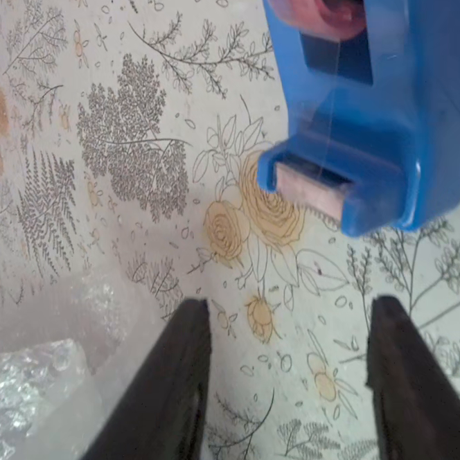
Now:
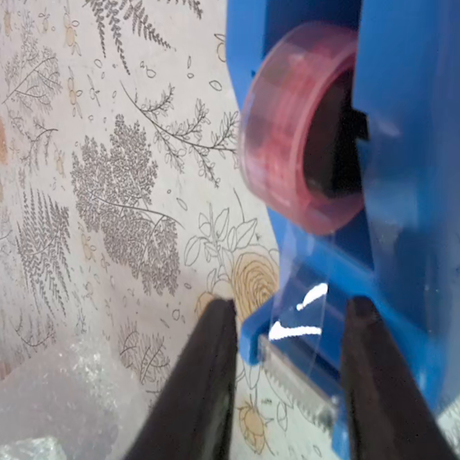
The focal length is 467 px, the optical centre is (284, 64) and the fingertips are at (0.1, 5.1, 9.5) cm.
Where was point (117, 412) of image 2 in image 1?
[126, 340]
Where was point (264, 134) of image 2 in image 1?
out of view
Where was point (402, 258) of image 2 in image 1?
[400, 49]
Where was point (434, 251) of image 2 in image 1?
[423, 50]
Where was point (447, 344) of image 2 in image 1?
[434, 149]
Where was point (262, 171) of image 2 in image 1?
out of view
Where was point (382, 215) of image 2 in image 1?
[380, 15]
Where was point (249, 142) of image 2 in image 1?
out of view
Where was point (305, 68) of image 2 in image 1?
out of view
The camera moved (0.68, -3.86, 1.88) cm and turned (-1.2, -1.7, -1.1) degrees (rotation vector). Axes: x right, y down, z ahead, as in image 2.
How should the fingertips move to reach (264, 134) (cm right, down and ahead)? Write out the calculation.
In image 1: out of view, so can't triangulate
Depth by eye ≈ 8.4 cm
Right of the camera = (x − centre x) × depth ÷ focal length = (264 − 284) × 8.4 ÷ 467 = -0.4 cm
Down from the camera = (y − centre y) × depth ÷ focal length = (134 − 64) × 8.4 ÷ 467 = 1.3 cm
Offset = (right, down, depth) − fingertips = (-0.4, 1.3, 8.4) − (0.1, 5.1, 9.5) = (-0.5, -3.8, -1.1) cm
Would the fingertips close on that exact spot? no
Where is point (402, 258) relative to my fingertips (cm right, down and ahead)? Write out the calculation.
In image 1: (400, 49)
Lens distortion: small
Without the rotation = (400, 49) rotated by (1.2, 1.7, 1.1) degrees = (415, 41)
Parallax in y = 41 − 258 = -217 px
Pixels from centre = 41 − 64 = -23 px
Depth = (focal length × move down − pixels from centre × move ahead) ÷ parallax = (467 × (-3.86) − (-23) × 1.88) ÷ (-217) = (-1802.62 − (-43.24)) ÷ (-217) = -1759.38 ÷ (-217) = 8.1 cm
Right of the camera ≈ 2.1 cm
Down from the camera ≈ 3.1 cm
Offset = (right, down, depth) − fingertips = (2.1, 3.1, 8.1) − (0.1, 5.1, 9.5) = (2.0, -2.0, -1.4) cm
Would the fingertips close on that exact spot? no
